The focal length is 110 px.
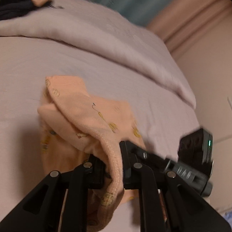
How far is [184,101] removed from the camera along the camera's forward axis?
2.160 ft

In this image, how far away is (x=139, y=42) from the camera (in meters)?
0.492

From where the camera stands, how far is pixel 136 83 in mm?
372

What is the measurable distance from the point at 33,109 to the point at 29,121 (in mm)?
24

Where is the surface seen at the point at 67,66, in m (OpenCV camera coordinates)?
(-0.119, -0.122, 0.234)

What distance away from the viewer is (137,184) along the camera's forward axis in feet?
0.214

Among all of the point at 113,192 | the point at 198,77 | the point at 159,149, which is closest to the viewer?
the point at 113,192

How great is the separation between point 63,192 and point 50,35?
34.0 centimetres

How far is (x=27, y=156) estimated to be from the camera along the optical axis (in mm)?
116

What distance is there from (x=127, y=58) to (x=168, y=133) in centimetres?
29.5

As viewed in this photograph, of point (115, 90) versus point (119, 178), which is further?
point (115, 90)

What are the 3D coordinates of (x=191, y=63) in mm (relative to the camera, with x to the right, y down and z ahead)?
(1031, -713, 1105)

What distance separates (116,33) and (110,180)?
1.684 ft

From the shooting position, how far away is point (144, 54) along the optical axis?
0.400 metres

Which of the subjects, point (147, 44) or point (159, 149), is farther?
point (147, 44)

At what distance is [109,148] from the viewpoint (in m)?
0.076

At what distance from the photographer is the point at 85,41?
239 millimetres

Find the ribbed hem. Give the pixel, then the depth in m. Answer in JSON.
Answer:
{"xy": [112, 153], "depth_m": 0.074}
